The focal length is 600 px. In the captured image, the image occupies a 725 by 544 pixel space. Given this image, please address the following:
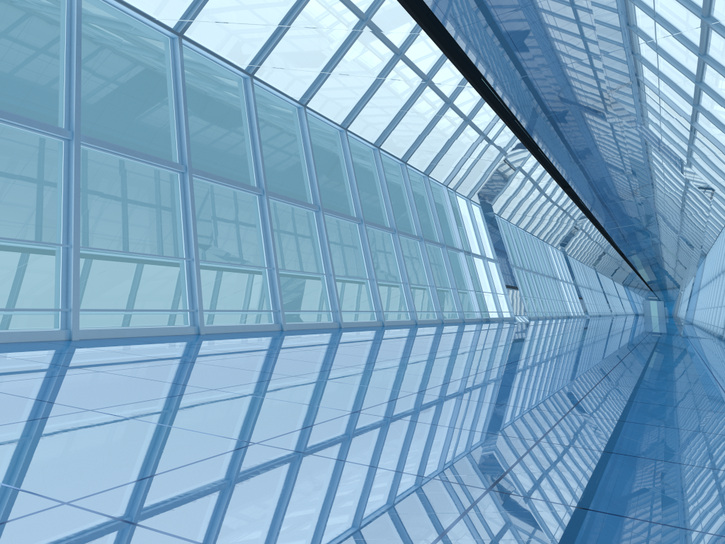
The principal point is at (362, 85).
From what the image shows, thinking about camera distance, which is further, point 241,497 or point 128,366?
point 128,366

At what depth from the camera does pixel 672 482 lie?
2.39m

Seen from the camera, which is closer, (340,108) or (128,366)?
(128,366)

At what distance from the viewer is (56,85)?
53931 millimetres

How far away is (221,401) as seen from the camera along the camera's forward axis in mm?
3432

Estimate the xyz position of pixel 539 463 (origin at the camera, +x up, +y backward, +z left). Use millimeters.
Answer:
(-1601, -2537, -751)

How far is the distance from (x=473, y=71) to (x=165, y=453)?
266 inches

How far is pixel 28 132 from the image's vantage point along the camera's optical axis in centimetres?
5295

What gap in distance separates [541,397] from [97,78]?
181ft

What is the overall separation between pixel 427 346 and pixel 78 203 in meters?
4.94

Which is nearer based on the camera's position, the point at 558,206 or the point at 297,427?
the point at 297,427

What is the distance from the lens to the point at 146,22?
30.8ft

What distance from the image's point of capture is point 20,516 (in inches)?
64.8

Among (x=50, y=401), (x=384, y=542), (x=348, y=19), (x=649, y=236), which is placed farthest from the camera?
(x=649, y=236)

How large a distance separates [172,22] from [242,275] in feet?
113

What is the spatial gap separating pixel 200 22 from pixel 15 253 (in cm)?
5078

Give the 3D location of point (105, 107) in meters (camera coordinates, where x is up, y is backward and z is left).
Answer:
(-1.94, -52.43, 22.45)

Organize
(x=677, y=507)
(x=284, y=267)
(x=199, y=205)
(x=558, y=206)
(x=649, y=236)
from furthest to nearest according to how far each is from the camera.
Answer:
(x=199, y=205)
(x=284, y=267)
(x=649, y=236)
(x=558, y=206)
(x=677, y=507)

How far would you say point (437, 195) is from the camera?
130 feet

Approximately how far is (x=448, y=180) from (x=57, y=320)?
40.9m

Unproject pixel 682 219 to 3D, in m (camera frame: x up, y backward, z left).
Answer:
(-5.31, -23.60, -12.61)

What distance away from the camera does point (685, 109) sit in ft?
35.1

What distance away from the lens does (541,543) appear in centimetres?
169
